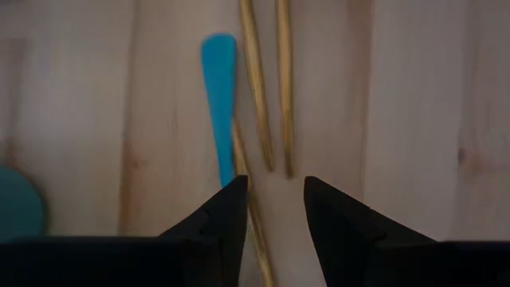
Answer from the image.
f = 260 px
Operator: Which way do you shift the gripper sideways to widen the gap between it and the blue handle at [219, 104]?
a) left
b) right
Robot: b)
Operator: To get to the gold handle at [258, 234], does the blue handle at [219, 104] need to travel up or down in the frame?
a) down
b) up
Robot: a)
